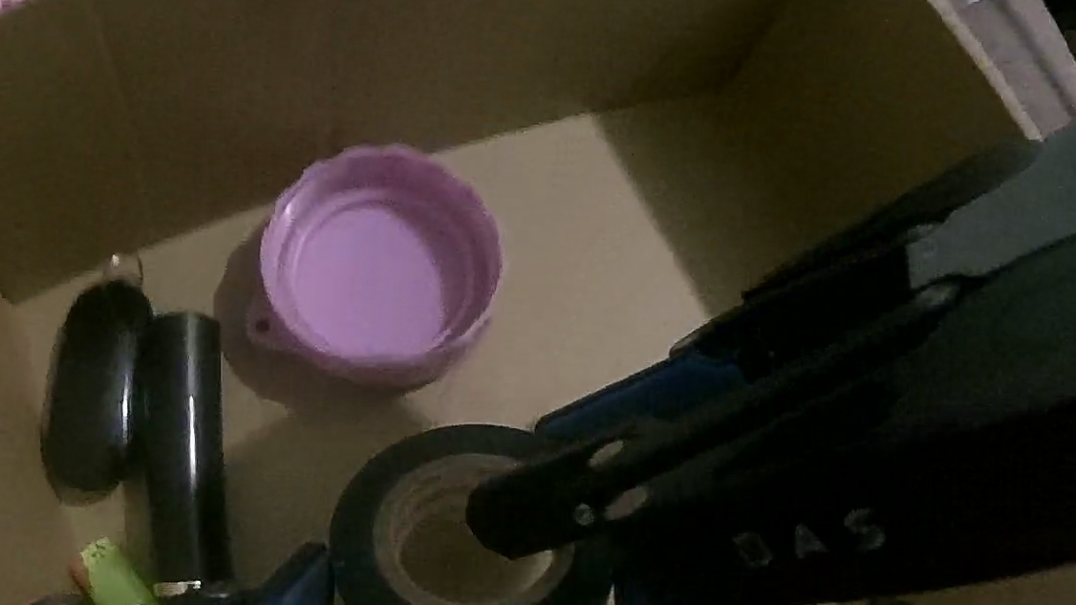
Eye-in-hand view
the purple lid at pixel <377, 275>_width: 7.0 centimetres
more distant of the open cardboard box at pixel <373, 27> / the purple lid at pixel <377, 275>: The purple lid
